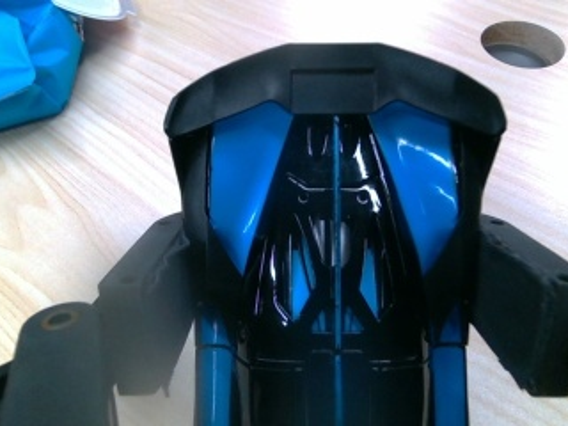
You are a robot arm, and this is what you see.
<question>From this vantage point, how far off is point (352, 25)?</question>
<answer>Roughly 0.260 meters from the viewpoint.</answer>
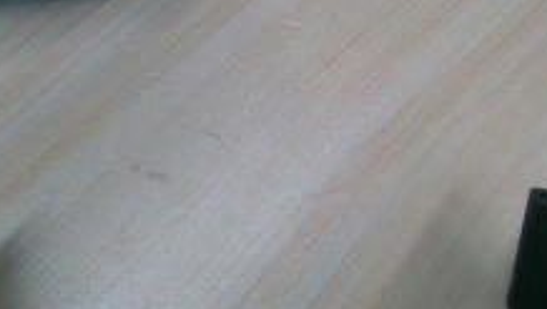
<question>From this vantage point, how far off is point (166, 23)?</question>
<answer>Roughly 0.126 meters from the viewpoint.</answer>
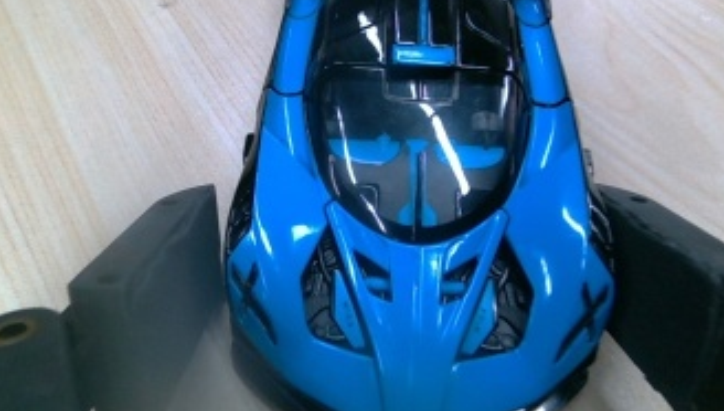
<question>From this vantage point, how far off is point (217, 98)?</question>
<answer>Roughly 0.127 meters from the viewpoint.</answer>
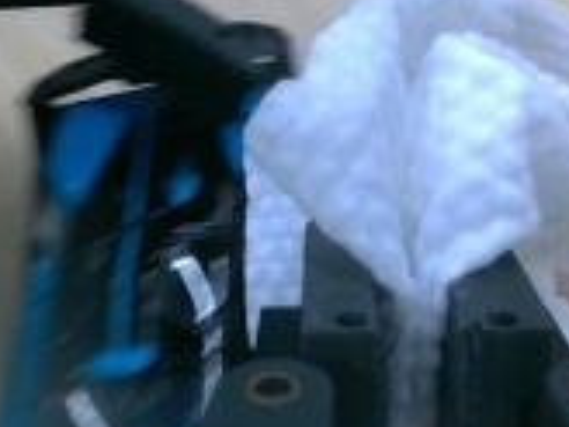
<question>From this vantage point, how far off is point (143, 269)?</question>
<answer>Roughly 0.148 meters from the viewpoint.</answer>
